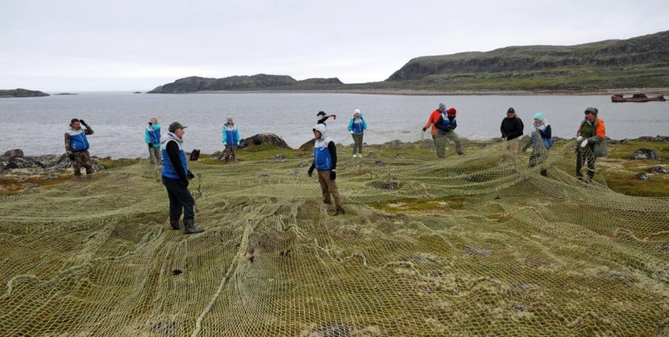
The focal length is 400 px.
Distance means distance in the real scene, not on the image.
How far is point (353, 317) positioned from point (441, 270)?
138cm

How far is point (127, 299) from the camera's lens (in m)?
4.59

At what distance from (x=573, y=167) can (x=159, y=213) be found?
34.1 ft

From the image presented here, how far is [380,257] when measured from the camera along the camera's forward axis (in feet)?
17.9

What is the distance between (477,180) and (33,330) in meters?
8.43

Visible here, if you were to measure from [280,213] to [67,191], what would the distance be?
17.8 ft

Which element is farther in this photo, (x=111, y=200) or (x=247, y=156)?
(x=247, y=156)

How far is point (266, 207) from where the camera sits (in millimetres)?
7363

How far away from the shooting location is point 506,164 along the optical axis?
9.42 m

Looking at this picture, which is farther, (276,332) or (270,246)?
(270,246)

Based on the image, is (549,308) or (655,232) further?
(655,232)

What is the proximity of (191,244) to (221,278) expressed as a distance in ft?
4.75

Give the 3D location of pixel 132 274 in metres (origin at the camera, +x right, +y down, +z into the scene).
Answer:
(-2.62, 1.38, 5.25)

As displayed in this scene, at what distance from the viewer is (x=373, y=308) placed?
13.8 feet

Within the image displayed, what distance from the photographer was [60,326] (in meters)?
4.11

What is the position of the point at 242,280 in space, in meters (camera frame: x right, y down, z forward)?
(-1.10, 1.33, 4.80)

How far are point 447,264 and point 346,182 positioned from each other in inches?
170

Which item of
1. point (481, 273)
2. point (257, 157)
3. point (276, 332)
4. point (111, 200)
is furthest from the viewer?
point (257, 157)

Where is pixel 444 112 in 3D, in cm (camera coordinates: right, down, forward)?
(315, -160, 1163)

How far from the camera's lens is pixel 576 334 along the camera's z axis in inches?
143

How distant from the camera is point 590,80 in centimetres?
7656

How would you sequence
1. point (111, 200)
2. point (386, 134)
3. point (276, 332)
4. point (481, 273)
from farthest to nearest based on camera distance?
1. point (386, 134)
2. point (111, 200)
3. point (481, 273)
4. point (276, 332)

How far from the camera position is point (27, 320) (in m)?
4.19
